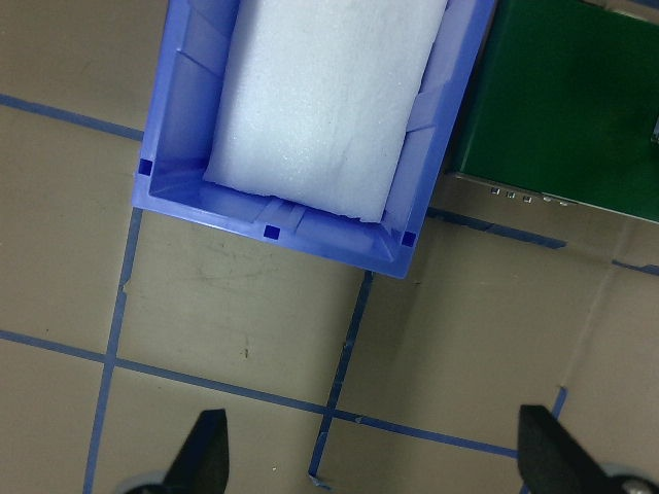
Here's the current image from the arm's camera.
Check whether the white foam sheet at (319, 93) sits less than 80 cm away from the jaw tips. -> yep
Is the blue plastic bin at (270, 228) within 4 cm of the gripper's line of approach? -> nope
how far is the hand from the green conveyor belt at (577, 104) at the finger tips
In cm, please. Digits only. -> 33.4
The blue plastic bin at (270, 228) — how far ahead of the fingertips along the approach axis (cm)? Digits only. -> 18.0
